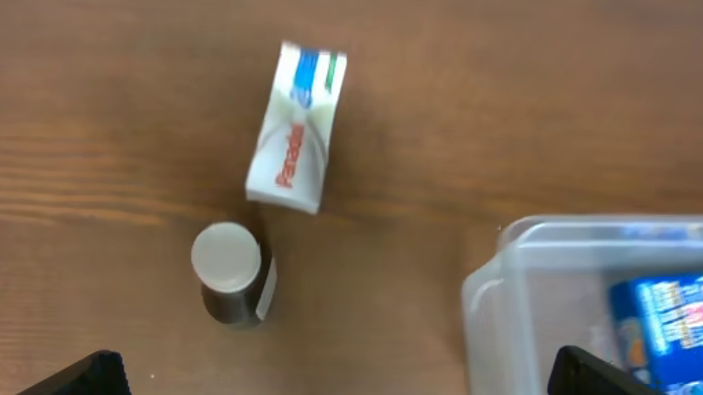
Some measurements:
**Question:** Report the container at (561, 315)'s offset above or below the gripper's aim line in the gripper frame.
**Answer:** 13.0 centimeters down

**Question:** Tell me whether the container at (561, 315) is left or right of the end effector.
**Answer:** Right

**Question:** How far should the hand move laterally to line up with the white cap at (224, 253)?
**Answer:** 4.5 centimeters to the left

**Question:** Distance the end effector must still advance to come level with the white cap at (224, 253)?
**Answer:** Around 10.0 centimeters

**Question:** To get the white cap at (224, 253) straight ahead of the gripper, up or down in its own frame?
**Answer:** Down

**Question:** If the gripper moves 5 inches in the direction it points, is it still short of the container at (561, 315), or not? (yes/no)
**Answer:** Yes

